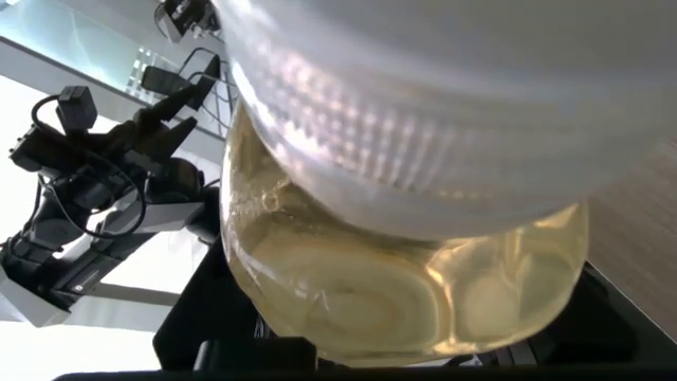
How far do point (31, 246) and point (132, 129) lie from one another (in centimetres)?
21.0

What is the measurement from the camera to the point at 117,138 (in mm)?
479

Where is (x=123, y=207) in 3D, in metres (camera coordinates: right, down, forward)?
(-0.309, 0.025, 0.490)

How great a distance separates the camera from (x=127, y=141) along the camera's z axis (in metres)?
0.479

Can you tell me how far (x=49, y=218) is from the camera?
1.515ft

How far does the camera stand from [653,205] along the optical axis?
0.343m

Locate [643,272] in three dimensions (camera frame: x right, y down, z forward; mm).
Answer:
(291, 79, 328)

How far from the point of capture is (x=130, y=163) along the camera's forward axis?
0.473 meters

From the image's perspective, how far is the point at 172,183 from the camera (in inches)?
20.41

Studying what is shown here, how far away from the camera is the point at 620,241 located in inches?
13.78

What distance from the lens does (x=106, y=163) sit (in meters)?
0.455

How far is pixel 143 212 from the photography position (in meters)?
0.493

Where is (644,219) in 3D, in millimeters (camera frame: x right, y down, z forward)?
(306, 29, 343)
